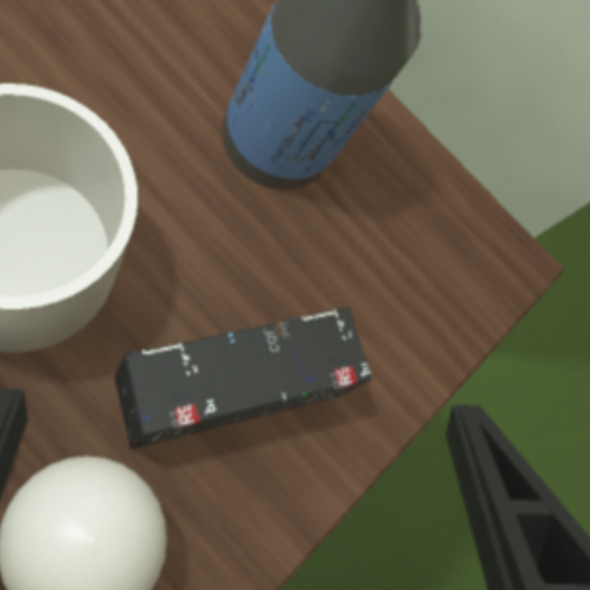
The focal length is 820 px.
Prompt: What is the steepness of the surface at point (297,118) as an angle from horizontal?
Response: Roughly 90°.

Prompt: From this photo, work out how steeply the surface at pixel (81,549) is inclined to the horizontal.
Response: Roughly 8°.

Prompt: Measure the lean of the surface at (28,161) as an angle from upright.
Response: Roughly 2°.

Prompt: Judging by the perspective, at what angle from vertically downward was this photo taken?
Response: Roughly 25°.

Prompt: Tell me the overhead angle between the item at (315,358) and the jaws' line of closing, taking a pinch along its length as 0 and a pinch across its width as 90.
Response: Roughly 18°.

